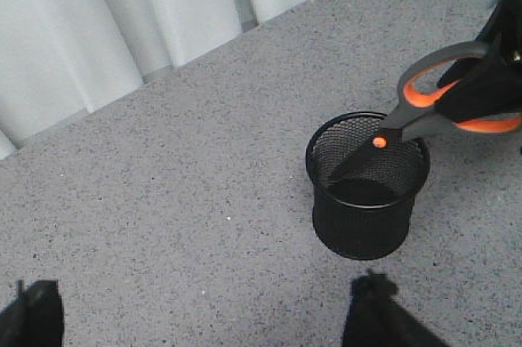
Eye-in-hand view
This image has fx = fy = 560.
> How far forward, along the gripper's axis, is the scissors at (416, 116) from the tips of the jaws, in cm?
28.1 cm
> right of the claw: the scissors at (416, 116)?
yep
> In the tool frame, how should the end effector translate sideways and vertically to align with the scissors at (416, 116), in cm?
right: 15.1 cm, then down: 3.6 cm
